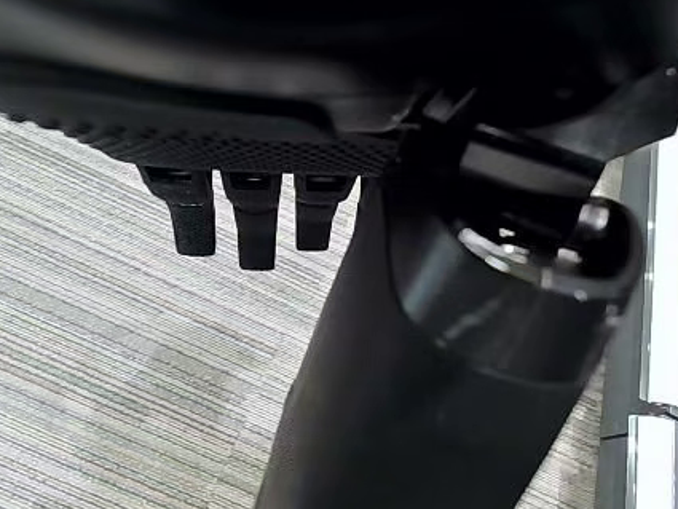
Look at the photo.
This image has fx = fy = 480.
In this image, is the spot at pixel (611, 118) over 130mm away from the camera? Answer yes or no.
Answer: no
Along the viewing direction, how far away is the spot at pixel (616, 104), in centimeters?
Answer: About 7cm.
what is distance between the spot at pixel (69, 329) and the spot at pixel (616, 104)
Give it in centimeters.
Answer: My estimate is 63cm.
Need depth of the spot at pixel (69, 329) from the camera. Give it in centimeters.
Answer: Estimated at 57cm.
